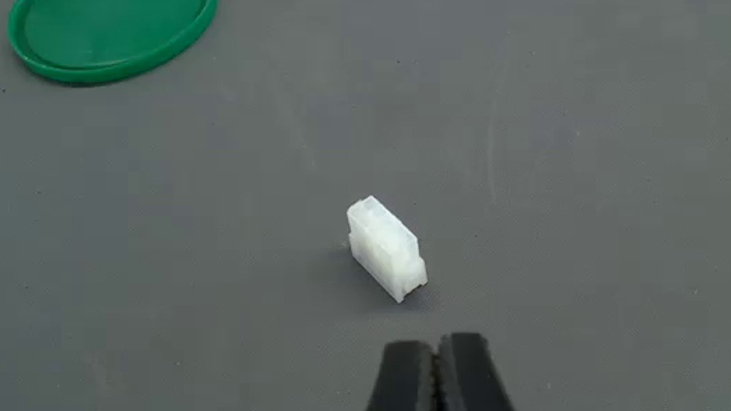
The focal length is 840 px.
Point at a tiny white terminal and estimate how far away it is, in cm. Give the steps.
Location: (384, 247)
Edges: (348, 208), (421, 285)
Apparent span = sqrt((421 - 348)^2 + (285 - 208)^2) = 106 px
Actual span: about 3.3 cm
Distance = focal length * actual span / apparent span = 840 * 3.3 / 106 = 26.2 cm
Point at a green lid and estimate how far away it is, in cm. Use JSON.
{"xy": [113, 7], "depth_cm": 35.6}
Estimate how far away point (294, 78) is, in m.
0.323
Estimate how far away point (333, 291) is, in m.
0.262
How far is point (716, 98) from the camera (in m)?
0.295
